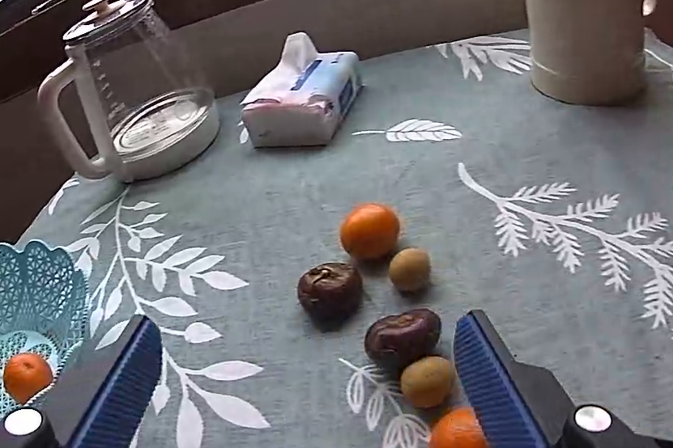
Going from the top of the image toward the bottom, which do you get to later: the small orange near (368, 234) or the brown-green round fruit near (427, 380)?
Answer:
the brown-green round fruit
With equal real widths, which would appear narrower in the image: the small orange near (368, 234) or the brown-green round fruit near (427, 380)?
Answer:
the small orange
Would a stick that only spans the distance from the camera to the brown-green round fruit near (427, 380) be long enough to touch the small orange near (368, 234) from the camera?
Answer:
no
